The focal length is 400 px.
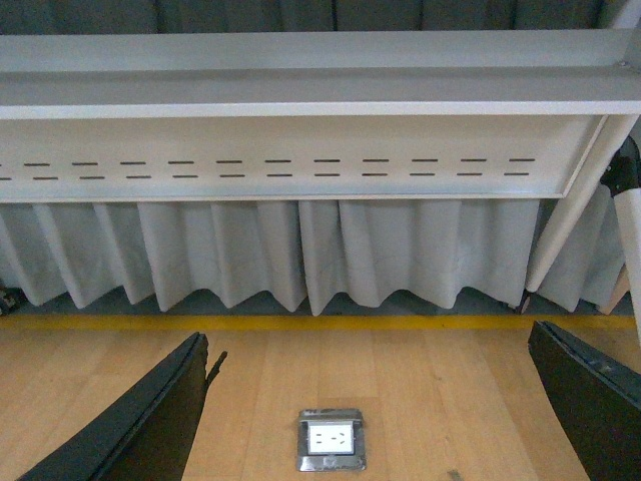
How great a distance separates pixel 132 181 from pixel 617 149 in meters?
0.876

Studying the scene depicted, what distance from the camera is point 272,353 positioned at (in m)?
0.878

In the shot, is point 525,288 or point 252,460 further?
point 525,288

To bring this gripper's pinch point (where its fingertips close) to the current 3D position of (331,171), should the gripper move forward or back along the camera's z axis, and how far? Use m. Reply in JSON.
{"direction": "forward", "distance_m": 0.664}

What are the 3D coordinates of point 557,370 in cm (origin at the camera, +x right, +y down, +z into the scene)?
(5.3, 2.8, 8.9)

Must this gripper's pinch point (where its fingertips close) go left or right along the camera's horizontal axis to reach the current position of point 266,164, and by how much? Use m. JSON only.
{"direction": "left", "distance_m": 0.110}

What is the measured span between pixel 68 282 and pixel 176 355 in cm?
100.2

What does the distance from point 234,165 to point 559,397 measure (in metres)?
0.730

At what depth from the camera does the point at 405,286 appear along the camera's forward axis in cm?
95.1

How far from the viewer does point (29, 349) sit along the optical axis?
2.951 ft

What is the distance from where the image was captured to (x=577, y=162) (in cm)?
72.3

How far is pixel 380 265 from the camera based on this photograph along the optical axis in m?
0.953

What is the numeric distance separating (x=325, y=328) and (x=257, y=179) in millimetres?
386

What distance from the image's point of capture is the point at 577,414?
83mm

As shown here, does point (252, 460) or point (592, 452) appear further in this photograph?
point (252, 460)

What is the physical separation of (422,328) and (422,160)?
1.320 feet

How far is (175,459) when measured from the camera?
8.2 centimetres

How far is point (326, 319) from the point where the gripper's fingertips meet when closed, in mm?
884

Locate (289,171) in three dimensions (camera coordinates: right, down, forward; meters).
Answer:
(-0.059, -0.141, 0.765)

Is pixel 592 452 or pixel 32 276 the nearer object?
pixel 592 452

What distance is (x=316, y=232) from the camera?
849 mm

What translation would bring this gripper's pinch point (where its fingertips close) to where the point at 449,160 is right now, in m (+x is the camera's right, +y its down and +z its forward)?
(0.234, -0.182, 0.651)

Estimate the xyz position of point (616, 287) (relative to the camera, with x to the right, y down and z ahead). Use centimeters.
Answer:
(66.6, 9.4, 89.0)

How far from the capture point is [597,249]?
3.017 ft

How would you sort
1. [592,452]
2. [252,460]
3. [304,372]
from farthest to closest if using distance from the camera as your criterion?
[304,372], [252,460], [592,452]

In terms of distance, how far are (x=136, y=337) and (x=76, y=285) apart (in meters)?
0.186

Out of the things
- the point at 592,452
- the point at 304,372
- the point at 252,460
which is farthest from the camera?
the point at 304,372
